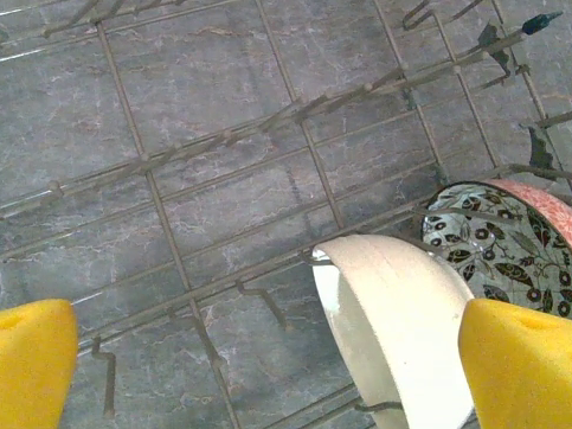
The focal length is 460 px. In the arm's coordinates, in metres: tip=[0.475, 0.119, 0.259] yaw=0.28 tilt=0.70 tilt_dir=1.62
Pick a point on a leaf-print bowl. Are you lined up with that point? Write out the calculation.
Leaf-print bowl: at (525, 249)
Where the gripper would land, going straight down: (204, 272)
Offset right in the image ≈ 0.206 m
Offset up in the image ≈ 0.016 m
Image right, in the arm's axes = (cos(yaw), sin(yaw)) = (cos(0.28), sin(0.28)) = (0.961, 0.276)
Image up, in the arm's axes = (-sin(yaw), cos(yaw)) = (-0.276, 0.961)
Move = offset right × image right + offset up × image up = 0.206 × (0.961, 0.276) + 0.016 × (-0.276, 0.961) = (0.194, 0.072) m
New position = tip + move = (0.475, 0.119) + (0.194, 0.072) = (0.669, 0.191) m
Distance to move = √(0.194² + 0.072²) = 0.207 m
Lined up (within 0.02 m)? 0.207 ≥ 0.02, so no
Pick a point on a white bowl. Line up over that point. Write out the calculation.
White bowl: at (393, 299)
Where the gripper would land, going straight down: (204, 272)
Offset right in the image ≈ 0.078 m
Offset up in the image ≈ -0.007 m
Image right, in the arm's axes = (cos(yaw), sin(yaw)) = (cos(0.28), sin(0.28)) = (0.961, 0.276)
Image up, in the arm's axes = (-sin(yaw), cos(yaw)) = (-0.276, 0.961)
Move = offset right × image right + offset up × image up = 0.078 × (0.961, 0.276) + (-0.007) × (-0.276, 0.961) = (0.077, 0.015) m
New position = tip + move = (0.475, 0.119) + (0.077, 0.015) = (0.552, 0.134) m
Distance to move = √(0.077² + 0.015²) = 0.078 m
Lined up already (within 0.02 m)? 0.078 ≥ 0.02, so no
